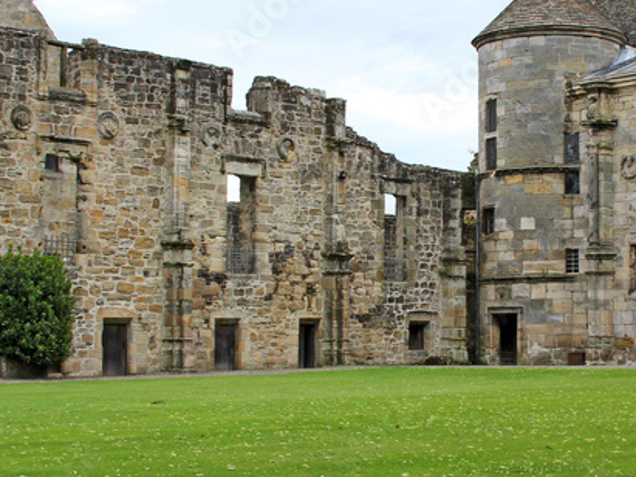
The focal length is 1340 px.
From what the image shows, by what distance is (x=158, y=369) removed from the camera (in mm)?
35805

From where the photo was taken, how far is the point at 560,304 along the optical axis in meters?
39.8

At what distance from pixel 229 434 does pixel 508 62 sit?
2749 cm

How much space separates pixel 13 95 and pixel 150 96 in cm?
401

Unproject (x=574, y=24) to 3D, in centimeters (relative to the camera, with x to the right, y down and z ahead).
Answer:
(772, -645, 3999)

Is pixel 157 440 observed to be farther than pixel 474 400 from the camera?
No

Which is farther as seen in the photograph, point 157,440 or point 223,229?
point 223,229

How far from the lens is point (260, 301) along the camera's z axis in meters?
37.9

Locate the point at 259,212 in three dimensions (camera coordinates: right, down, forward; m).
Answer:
(-1.64, -0.72, 37.93)

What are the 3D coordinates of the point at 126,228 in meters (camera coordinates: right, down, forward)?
(-4.98, -0.26, 35.46)

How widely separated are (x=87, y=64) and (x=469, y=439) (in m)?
23.1

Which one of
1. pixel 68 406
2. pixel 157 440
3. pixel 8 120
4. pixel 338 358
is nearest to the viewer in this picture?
pixel 157 440

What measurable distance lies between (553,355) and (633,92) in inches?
320

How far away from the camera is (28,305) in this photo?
3275 cm

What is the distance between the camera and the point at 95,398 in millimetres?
22251

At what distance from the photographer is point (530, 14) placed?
4038 centimetres

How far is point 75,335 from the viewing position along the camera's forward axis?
113 feet

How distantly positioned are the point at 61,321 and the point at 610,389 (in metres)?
15.4

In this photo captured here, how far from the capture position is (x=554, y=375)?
2949 centimetres

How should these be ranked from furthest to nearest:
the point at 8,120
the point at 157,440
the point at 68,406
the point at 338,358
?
1. the point at 338,358
2. the point at 8,120
3. the point at 68,406
4. the point at 157,440

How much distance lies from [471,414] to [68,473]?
700 centimetres

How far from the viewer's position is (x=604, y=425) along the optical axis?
15406 millimetres

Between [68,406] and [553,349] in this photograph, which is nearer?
[68,406]
